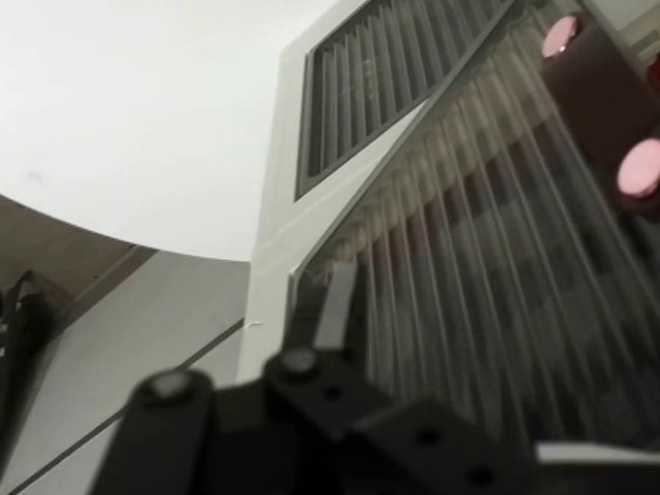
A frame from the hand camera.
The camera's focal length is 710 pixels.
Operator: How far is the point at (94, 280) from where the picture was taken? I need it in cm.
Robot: ~185.5 cm
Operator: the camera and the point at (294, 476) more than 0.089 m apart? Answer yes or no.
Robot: Yes
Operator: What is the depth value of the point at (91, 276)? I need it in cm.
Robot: ~184.7 cm
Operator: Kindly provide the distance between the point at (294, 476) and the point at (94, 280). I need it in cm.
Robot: ~182.7 cm
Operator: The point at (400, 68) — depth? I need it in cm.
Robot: ~43.9 cm
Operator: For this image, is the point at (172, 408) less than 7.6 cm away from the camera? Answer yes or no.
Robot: No
